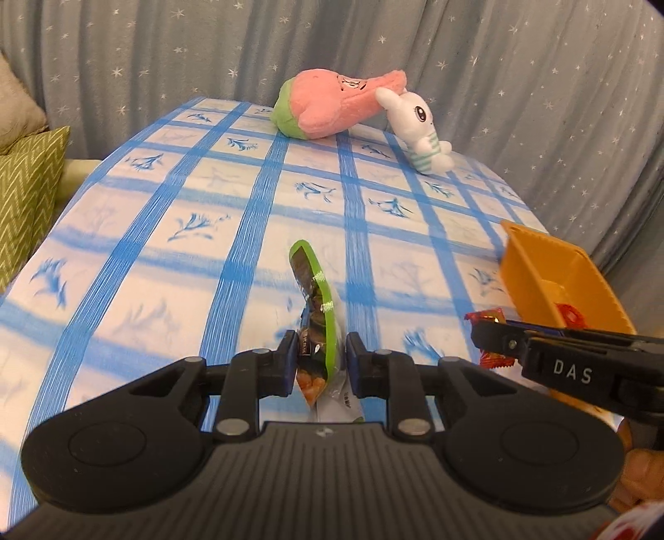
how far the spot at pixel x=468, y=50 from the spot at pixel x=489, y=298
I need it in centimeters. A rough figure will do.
~61 centimeters.
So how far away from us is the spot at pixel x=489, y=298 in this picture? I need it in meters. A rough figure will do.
~0.33 meters.
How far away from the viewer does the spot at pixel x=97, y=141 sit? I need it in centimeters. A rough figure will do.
~73 centimeters.
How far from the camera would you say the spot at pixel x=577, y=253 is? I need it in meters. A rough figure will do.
~0.37 meters.
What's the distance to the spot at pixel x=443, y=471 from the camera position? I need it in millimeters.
~46 millimeters.
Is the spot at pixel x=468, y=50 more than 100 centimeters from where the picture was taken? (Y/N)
N.
